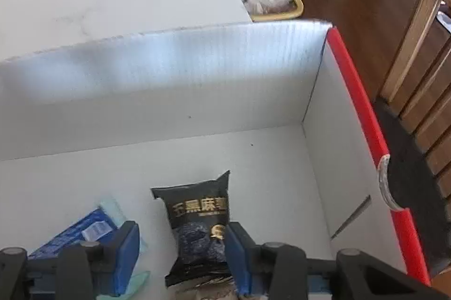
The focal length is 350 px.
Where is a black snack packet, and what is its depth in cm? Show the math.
Pixel: (197, 207)
Edge pixels: (191, 184), (205, 276)
Apparent size = sqrt((205 - 191)^2 + (276 - 184)^2) = 93 px
True size: about 6.1 cm
Distance = focal length * true size / apparent size = 350 * 6.1 / 93 = 23.0 cm
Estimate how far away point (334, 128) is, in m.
0.211
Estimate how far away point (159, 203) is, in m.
0.261
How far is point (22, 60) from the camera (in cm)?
20.2
